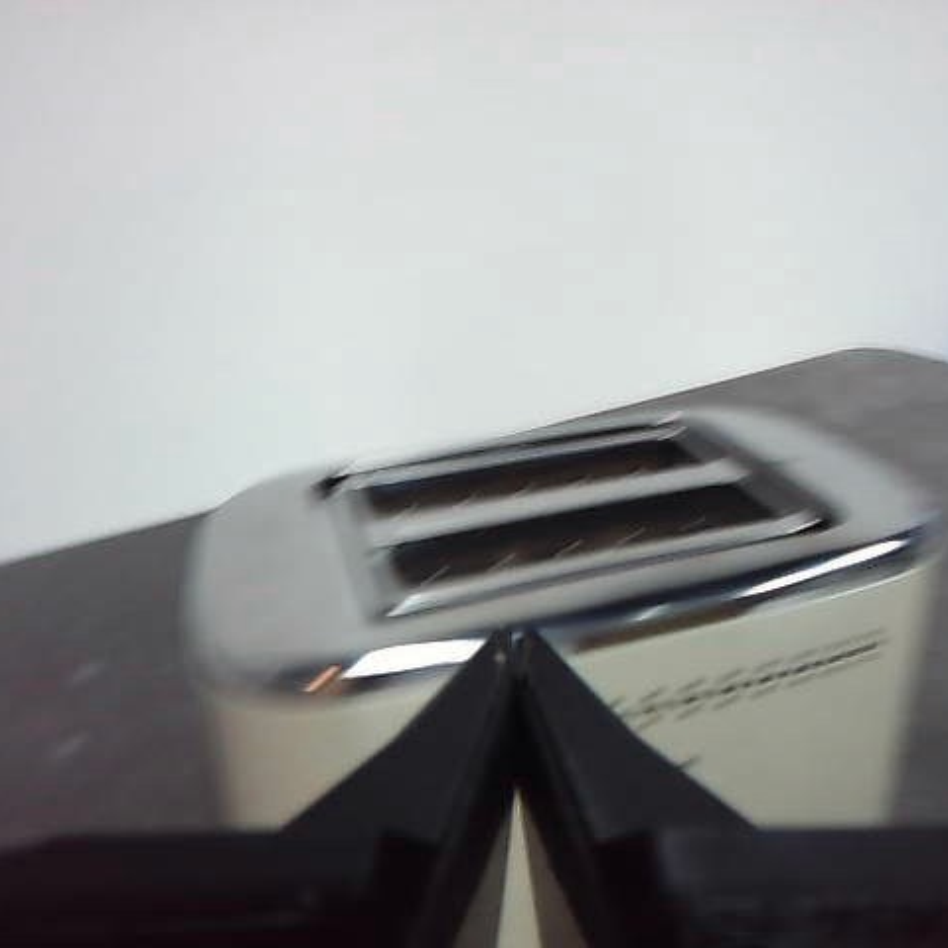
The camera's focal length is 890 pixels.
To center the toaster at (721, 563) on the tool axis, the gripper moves 6.2 cm to the right and 4.9 cm down.
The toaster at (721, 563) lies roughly 16.0 cm from the fingertips.
